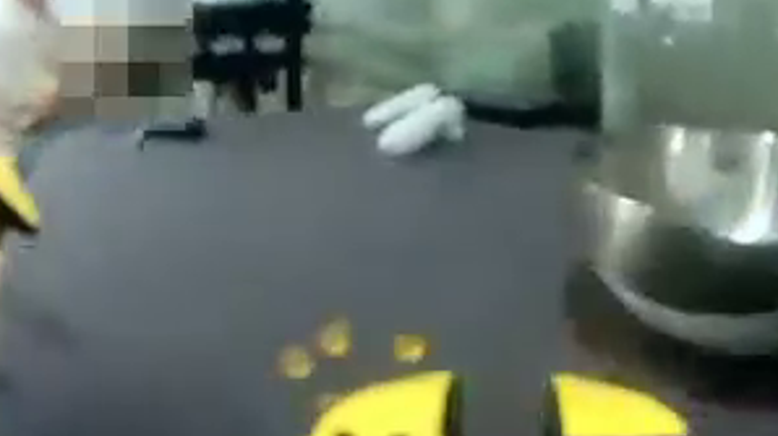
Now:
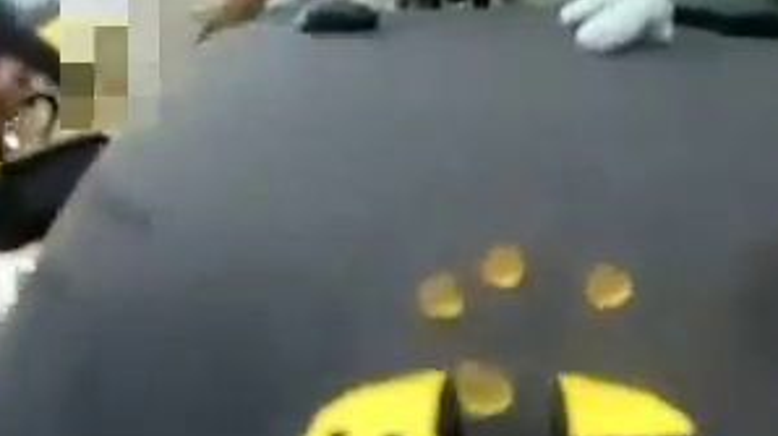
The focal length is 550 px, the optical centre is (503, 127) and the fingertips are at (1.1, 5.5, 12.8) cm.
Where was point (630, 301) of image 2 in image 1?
[424, 357]
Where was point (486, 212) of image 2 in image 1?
[317, 300]
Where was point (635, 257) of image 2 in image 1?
[429, 325]
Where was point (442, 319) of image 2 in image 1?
[298, 379]
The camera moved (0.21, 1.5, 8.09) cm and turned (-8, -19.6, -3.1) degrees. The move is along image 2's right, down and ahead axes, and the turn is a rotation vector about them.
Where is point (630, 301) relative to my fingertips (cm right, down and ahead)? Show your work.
In image 1: (424, 357)
Lens distortion: too large to triangulate
Depth by eye ≈ 17.6 cm
Right of the camera ≈ 4.3 cm
Down from the camera ≈ 5.9 cm
Offset = (right, down, depth) - fingertips = (4.3, 5.9, 17.6) - (1.1, 5.5, 12.8) = (3.2, 0.4, 4.8) cm
Is that point where the fingertips would close? no
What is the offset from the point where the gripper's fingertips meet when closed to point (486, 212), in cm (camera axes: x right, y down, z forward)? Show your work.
In image 1: (317, 300)
Lens distortion: too large to triangulate
Depth by eye ≈ 23.3 cm
Right of the camera = (x - centre x) · depth / focal length = (486 - 503) · 23.3 / 550 = -0.7 cm
Down from the camera = (y - centre y) · depth / focal length = (212 - 127) · 23.3 / 550 = 3.6 cm
Offset = (right, down, depth) - fingertips = (-0.7, 3.6, 23.3) - (1.1, 5.5, 12.8) = (-1.8, -1.9, 10.5) cm
Is that point where the fingertips would close? no
